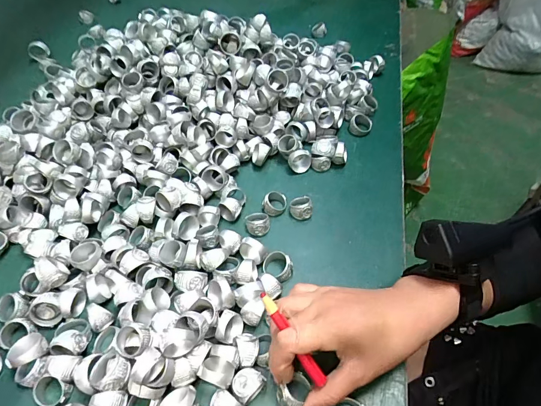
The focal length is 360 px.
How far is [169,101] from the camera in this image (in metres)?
0.437

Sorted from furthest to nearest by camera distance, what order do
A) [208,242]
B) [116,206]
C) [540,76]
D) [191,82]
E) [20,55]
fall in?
[540,76], [20,55], [191,82], [116,206], [208,242]

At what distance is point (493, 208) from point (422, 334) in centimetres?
128.8

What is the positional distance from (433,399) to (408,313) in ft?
0.653

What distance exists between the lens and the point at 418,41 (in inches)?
39.03

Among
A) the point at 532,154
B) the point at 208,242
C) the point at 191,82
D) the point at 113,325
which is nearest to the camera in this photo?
the point at 113,325

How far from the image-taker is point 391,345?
24.1 cm

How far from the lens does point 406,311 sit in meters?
0.253

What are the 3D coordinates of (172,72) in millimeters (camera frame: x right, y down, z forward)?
(-121, -162, 450)

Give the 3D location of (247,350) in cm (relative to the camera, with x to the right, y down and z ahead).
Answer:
(-1.7, 11.4, 27.8)

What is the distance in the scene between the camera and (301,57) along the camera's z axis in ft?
1.570

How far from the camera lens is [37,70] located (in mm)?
556

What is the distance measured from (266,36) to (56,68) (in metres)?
0.326

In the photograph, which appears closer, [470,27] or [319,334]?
[319,334]

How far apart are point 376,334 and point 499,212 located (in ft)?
4.326

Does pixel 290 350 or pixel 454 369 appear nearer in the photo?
pixel 290 350

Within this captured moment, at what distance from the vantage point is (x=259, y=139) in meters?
0.422

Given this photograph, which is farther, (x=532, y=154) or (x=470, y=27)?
(x=470, y=27)

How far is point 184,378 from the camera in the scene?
0.891 ft

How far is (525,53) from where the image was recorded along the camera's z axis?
67.06 inches

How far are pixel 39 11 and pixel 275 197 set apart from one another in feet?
2.050

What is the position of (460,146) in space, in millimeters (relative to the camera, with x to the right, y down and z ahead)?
(823, -245, 1548)

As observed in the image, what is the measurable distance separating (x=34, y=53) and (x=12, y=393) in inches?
20.34
